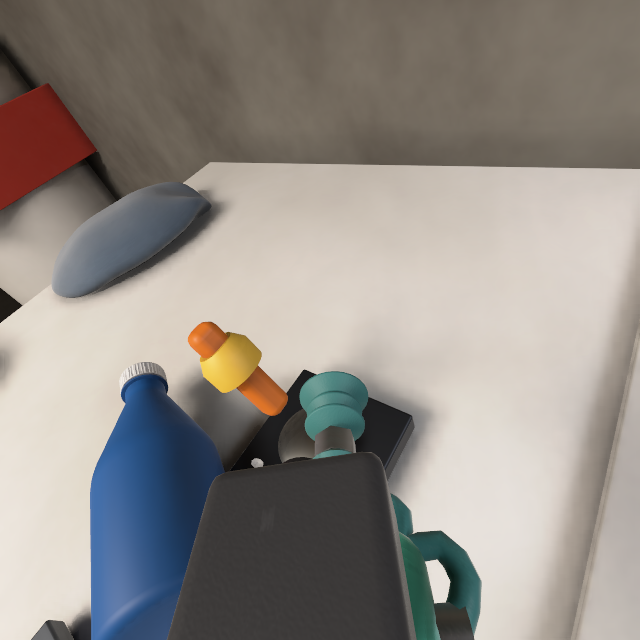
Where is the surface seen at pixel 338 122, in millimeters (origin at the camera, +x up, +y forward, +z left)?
(335, 618, -31)

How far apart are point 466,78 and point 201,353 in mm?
491

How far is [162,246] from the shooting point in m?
0.55

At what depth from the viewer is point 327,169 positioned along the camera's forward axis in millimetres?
603

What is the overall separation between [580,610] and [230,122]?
864 mm

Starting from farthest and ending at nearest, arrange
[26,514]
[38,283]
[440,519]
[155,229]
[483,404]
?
[38,283]
[155,229]
[26,514]
[483,404]
[440,519]

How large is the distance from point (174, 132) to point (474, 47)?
2.361 ft

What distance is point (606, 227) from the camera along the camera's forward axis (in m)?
0.34

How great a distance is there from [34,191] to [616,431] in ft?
4.72

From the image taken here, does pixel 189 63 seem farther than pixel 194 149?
No

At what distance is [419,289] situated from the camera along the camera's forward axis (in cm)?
36.2

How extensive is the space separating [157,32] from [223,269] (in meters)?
0.55

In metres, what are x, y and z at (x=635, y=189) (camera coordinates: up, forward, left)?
(0.132, 0.368, -0.318)

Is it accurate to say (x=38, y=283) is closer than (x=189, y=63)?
No

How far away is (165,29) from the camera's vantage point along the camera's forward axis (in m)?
0.68

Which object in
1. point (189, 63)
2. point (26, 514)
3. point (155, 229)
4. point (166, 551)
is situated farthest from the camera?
point (189, 63)

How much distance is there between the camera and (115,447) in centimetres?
23.5

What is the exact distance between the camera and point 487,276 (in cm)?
34.8

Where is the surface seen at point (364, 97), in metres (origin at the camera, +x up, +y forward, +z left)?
(0.343, 0.561, -0.069)

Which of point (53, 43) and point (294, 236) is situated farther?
point (53, 43)

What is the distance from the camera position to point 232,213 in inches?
23.50

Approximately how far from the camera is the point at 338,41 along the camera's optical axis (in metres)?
0.52

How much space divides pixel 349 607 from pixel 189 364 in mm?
371
